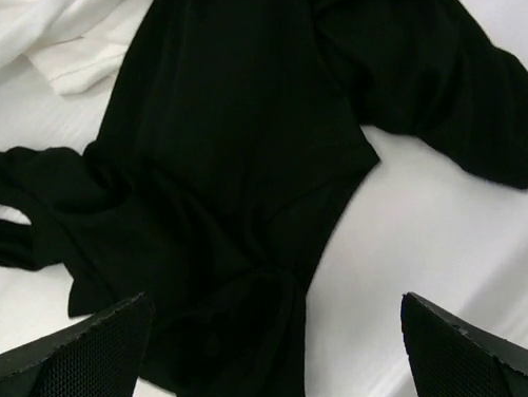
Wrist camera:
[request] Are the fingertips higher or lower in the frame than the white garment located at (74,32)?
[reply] Lower.
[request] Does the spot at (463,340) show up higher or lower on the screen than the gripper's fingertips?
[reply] Lower.
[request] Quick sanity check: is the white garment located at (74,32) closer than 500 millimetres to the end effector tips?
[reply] Yes.
